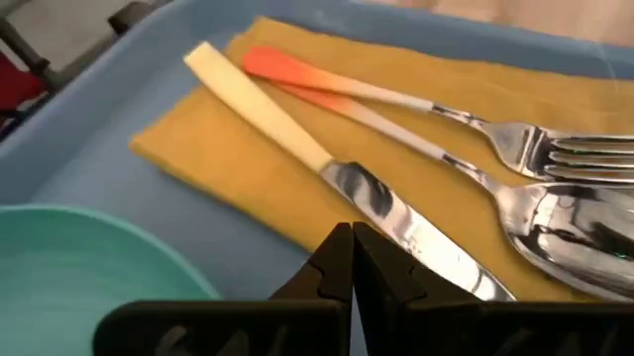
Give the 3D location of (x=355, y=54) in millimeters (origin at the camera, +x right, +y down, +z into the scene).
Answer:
(20, -67, 171)

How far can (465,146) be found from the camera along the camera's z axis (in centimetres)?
13.8

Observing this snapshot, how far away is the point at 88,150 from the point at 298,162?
0.428ft

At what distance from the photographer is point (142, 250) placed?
130 mm

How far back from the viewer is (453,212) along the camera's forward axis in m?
0.126

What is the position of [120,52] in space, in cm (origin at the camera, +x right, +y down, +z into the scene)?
(-12.1, -7.8, 19.4)

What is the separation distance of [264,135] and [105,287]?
9.7 centimetres

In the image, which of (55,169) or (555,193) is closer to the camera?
(555,193)

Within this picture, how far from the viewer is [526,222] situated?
117 millimetres

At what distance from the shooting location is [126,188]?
0.166 meters

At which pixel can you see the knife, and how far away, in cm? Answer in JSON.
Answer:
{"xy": [327, 162], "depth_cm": 13.9}

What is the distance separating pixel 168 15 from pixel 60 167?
0.116 m

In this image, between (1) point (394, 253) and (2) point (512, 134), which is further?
(2) point (512, 134)

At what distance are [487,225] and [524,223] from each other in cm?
1.2

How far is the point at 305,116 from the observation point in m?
0.158

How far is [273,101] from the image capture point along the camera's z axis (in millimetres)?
166

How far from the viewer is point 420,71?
0.159 meters
